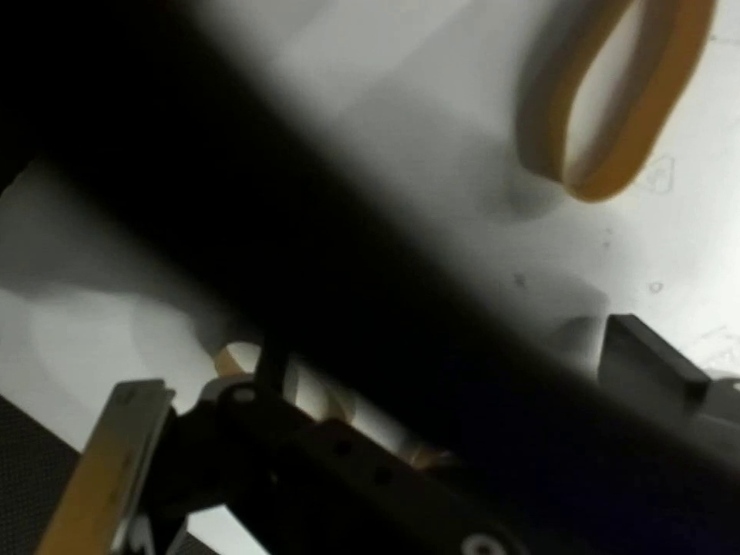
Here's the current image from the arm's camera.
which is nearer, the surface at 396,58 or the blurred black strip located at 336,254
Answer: the surface at 396,58
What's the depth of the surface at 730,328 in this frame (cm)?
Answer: 16.5 centimeters
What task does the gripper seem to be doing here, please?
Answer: Seemingly handling small items on a surface
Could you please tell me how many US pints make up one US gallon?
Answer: There are eight US pints in one US gallon.
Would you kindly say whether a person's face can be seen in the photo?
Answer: No, there's no face visible.
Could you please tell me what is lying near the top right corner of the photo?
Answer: A tan loop-shaped band
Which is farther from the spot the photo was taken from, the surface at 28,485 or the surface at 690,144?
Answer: the surface at 28,485
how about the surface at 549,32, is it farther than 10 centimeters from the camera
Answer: yes
